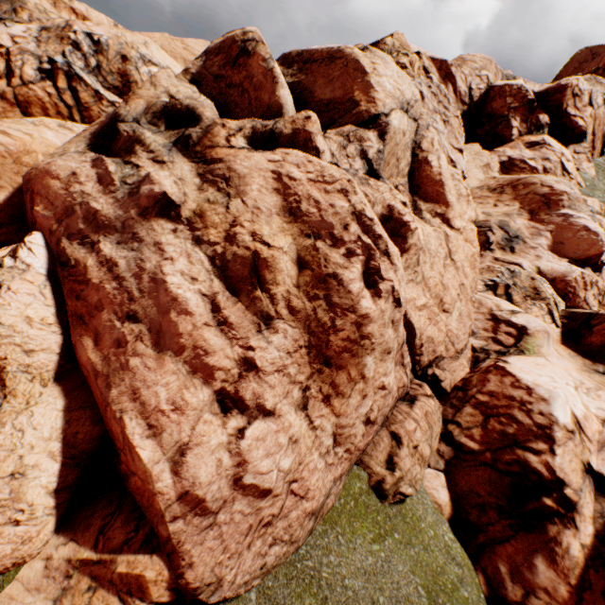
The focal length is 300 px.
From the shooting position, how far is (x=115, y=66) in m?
46.9

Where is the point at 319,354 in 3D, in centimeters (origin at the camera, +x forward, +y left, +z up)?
(513, -28, -89)

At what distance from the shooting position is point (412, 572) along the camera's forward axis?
543 cm

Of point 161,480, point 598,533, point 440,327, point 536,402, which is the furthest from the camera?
point 440,327

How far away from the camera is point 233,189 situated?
6.02 meters

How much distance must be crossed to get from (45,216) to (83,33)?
198 feet

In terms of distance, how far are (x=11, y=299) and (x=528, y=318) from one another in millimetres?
13614

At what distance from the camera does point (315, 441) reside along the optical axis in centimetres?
525

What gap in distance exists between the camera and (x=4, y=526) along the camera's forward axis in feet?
14.3

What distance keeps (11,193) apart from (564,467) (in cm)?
1292

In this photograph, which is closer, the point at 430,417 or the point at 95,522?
the point at 95,522

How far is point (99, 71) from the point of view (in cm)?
4662

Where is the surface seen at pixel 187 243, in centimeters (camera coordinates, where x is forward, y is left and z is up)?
(543, 206, 106)

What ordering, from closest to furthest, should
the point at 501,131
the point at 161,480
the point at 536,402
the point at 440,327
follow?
the point at 161,480, the point at 536,402, the point at 440,327, the point at 501,131

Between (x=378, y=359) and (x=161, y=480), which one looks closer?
(x=161, y=480)

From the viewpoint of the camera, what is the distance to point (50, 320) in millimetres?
5402

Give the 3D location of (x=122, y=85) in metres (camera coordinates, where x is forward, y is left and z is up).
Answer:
(47.81, 28.46, 34.29)

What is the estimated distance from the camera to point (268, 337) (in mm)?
5047

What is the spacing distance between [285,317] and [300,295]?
1.53 feet

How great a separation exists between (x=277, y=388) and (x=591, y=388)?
386 inches

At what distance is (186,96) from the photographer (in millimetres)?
7004

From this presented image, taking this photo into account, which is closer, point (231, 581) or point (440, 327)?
point (231, 581)

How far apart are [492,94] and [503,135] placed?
3.91m
